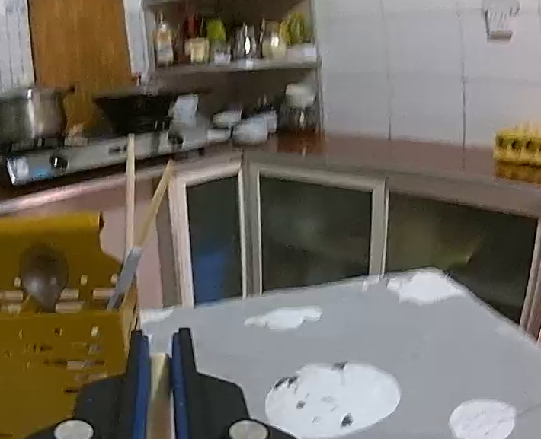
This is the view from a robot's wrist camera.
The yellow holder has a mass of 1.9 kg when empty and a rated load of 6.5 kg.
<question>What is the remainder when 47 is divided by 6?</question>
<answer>The remainder when 47 is divided by 6 is 5.</answer>
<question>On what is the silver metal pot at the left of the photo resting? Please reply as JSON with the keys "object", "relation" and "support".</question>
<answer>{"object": "silver metal pot", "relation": "on", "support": "stove"}</answer>
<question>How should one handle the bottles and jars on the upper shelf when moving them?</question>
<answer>Grip firmly and keep them upright</answer>
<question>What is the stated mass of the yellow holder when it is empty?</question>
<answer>The stated mass of the empty yellow holder is 1.9 kg.</answer>
<question>What's the depth to the dark spoon located at (43, 272)? (in metres) Leave out the unit.</question>
<answer>0.29</answer>
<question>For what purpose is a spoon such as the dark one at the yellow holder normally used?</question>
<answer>Stirring or serving food</answer>
